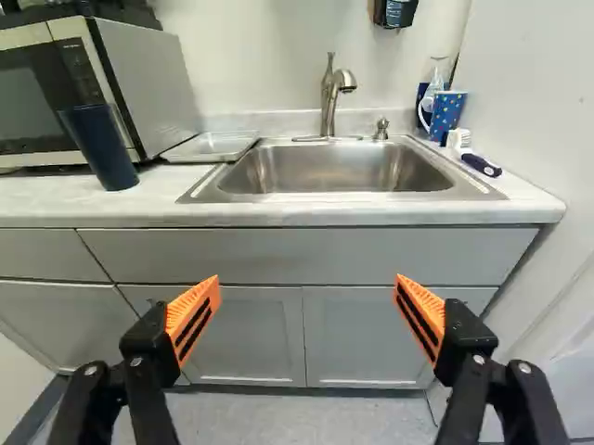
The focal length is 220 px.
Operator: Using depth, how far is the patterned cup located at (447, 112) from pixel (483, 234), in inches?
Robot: The distance is about 18.2in.
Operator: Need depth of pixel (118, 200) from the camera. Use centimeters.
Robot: The depth is 44.9cm.
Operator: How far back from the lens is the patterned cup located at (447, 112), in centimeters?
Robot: Around 66.9cm.
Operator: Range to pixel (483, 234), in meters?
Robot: Its depth is about 0.411m.
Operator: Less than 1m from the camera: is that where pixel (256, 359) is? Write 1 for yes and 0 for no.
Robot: 1
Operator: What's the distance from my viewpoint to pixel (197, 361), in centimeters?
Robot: Its depth is about 77.3cm.
